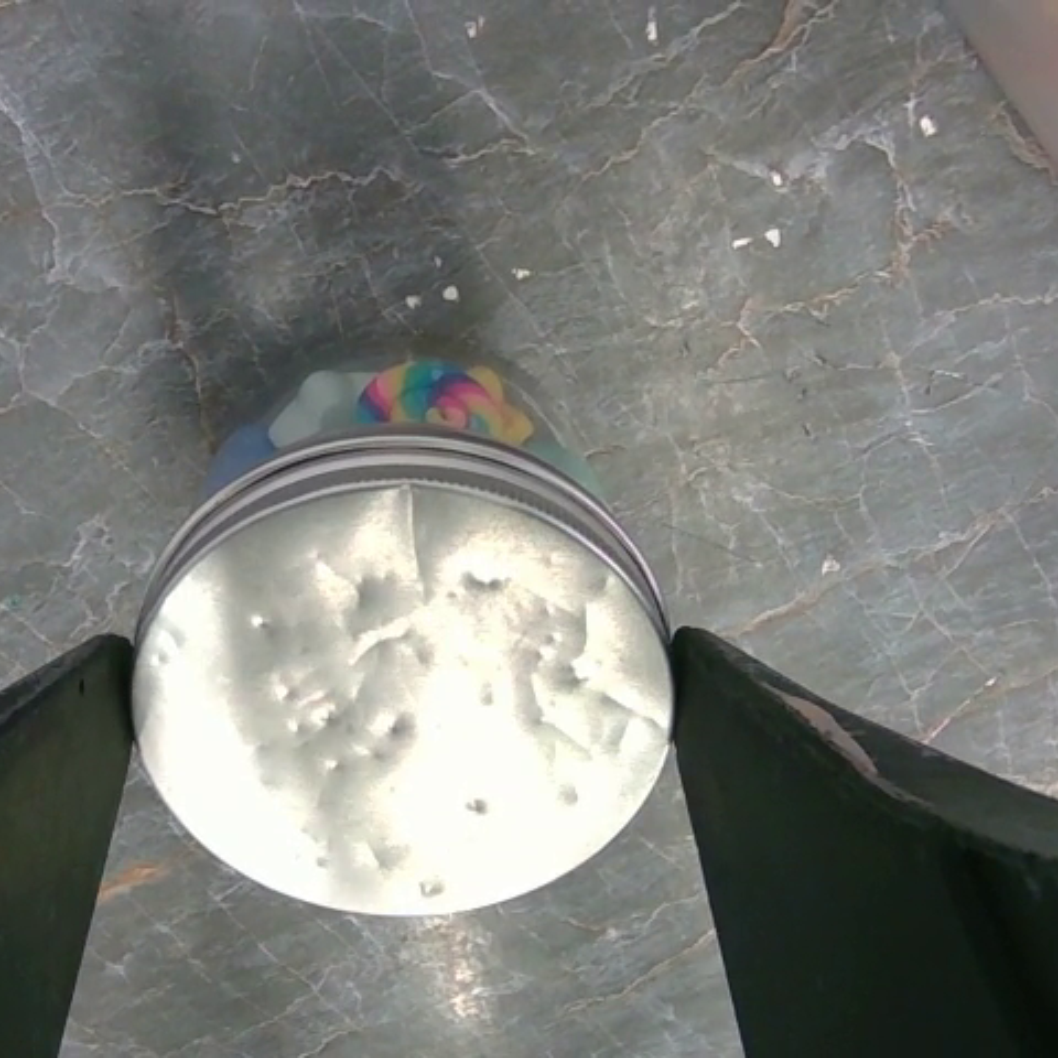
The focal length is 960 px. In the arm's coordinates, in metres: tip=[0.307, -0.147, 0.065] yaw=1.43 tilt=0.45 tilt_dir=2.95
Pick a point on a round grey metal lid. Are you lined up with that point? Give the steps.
Round grey metal lid: pixel (400, 715)
Spot straight below the gripper: (399, 651)
Error right in the image ≈ 0.000 m
Error up in the image ≈ -0.002 m
Image right, in the arm's axes = (cos(yaw), sin(yaw)) = (cos(1.43), sin(1.43)) = (0.140, 0.990)
Image up, in the arm's axes = (-sin(yaw), cos(yaw)) = (-0.990, 0.140)
Move = error right × image right + error up × image up = 0.000 × (0.140, 0.990) + (-0.002) × (-0.990, 0.140) = (0.002, 0.000) m
Goal = tip + move = (0.307, -0.147) + (0.002, 0.000) = (0.309, -0.147) m
Length of the move = √(0.002² + 0.000²) = 0.002 m
Lined up (within 0.02 m)? 0.002 < 0.02, so yes
